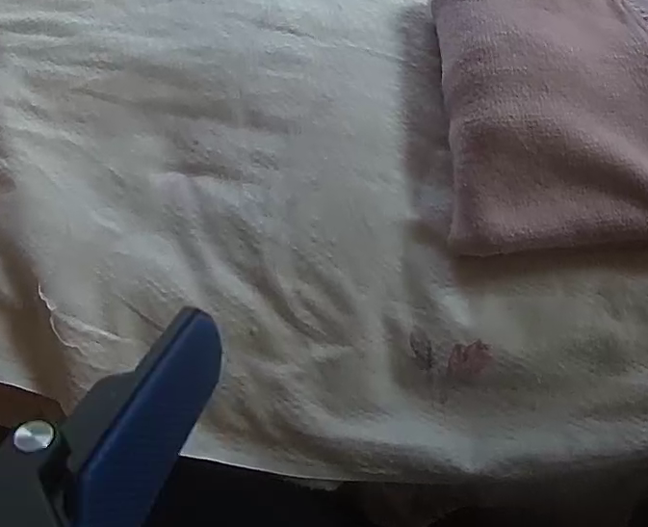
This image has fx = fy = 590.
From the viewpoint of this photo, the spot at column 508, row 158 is thirty-eight centimetres away.
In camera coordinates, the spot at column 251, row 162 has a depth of forty-two centimetres.
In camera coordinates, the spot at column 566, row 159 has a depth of thirty-seven centimetres.
